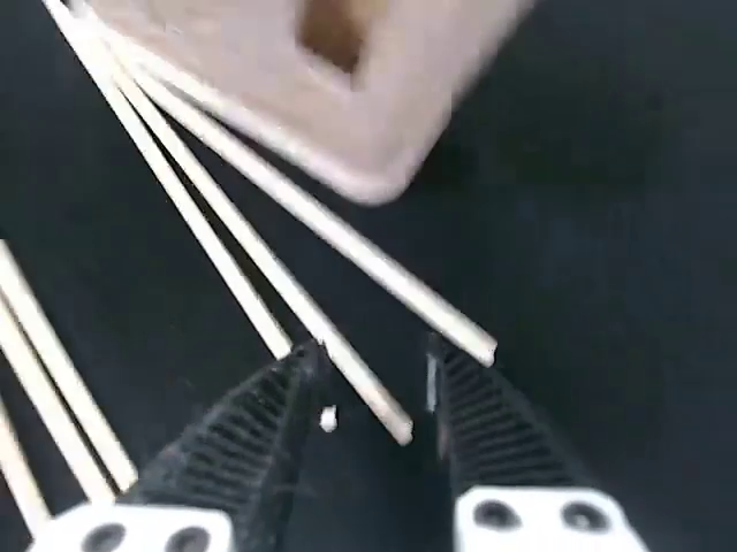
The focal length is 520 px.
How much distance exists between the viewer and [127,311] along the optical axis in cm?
16.6

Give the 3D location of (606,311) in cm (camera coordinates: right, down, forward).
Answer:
(9.3, 1.6, 19.9)

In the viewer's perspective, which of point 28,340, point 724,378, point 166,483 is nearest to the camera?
point 166,483

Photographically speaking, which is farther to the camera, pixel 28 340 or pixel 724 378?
pixel 724 378

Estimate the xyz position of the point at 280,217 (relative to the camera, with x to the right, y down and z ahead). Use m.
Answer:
(-0.028, -0.018, 0.182)

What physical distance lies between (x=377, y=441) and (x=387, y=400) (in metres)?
0.013

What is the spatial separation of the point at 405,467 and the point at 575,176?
0.128 metres

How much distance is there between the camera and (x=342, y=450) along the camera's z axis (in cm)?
17.2

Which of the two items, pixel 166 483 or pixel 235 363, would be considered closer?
pixel 166 483

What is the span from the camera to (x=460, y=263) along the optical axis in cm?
19.1

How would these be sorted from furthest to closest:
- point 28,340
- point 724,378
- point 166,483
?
point 724,378 > point 28,340 > point 166,483

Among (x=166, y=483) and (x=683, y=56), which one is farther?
(x=683, y=56)

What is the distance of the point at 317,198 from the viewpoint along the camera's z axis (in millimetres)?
186

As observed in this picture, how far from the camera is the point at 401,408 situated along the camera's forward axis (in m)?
0.178

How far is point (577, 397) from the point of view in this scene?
19.1 cm

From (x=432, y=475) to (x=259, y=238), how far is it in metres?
0.099

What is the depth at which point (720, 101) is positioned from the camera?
0.752ft

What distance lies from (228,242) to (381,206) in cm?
5.6

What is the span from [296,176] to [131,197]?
0.055 m

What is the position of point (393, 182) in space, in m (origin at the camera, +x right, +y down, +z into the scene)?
(0.011, -0.032, 0.192)

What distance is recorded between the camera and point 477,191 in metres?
0.198

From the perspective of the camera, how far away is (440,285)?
18.8 centimetres

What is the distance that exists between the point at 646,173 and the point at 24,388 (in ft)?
0.775
